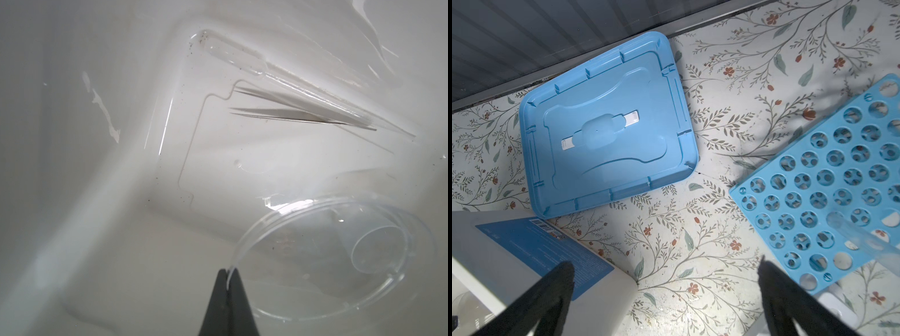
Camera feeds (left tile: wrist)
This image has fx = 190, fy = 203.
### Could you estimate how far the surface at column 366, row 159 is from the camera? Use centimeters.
Somewhere near 19.3 cm.

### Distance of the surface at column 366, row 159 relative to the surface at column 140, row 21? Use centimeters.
About 23.7 cm.

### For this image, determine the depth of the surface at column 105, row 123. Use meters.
Around 0.187 m.

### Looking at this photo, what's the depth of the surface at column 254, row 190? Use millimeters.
It's about 208 mm away.

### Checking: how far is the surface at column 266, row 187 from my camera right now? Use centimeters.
20.7 cm or so.

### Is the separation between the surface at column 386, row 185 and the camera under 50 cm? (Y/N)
Y.

